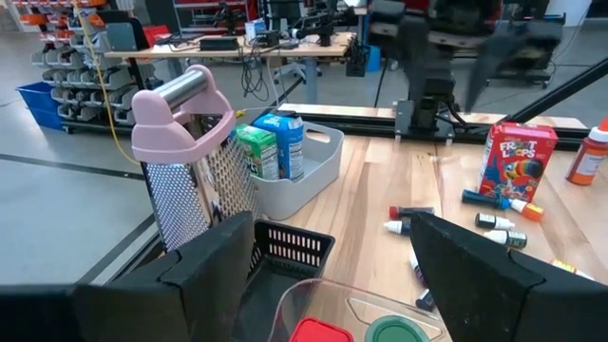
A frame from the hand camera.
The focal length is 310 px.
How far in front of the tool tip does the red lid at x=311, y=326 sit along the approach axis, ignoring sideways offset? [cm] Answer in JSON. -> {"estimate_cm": 9.5}
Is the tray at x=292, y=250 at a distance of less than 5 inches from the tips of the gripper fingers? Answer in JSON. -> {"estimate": false}
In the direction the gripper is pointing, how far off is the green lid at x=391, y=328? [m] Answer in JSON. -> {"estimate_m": 0.073}
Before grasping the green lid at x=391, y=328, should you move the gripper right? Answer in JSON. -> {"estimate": true}
